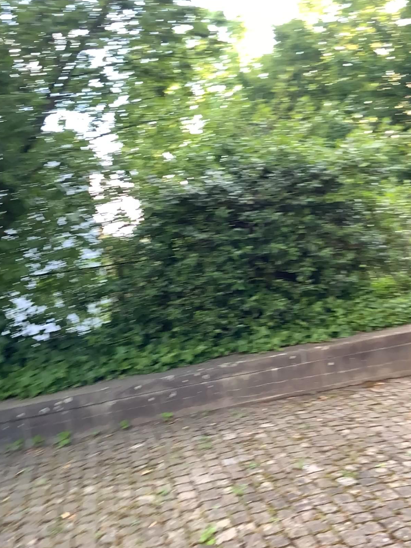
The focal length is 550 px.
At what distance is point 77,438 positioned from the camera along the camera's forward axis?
4113 mm

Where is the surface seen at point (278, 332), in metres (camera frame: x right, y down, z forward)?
(0.65, 0.53, 4.92)

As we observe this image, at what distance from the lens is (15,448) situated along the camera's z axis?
400 cm

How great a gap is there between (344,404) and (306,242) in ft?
4.82

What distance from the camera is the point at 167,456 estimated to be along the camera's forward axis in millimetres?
3571

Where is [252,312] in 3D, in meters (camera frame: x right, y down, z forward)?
(0.41, 0.34, 4.83)

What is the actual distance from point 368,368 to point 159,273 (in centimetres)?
195

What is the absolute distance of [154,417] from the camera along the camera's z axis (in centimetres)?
434

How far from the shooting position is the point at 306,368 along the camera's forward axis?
466 centimetres

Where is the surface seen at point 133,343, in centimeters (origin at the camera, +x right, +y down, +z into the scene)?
(-62, 60, 477)

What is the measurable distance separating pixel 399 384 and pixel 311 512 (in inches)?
81.7

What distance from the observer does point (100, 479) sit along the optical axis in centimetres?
335

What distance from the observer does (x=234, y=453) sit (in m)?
3.46

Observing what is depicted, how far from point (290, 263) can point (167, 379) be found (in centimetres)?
148

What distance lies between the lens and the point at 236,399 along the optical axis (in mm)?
4441

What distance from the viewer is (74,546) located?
8.54 ft
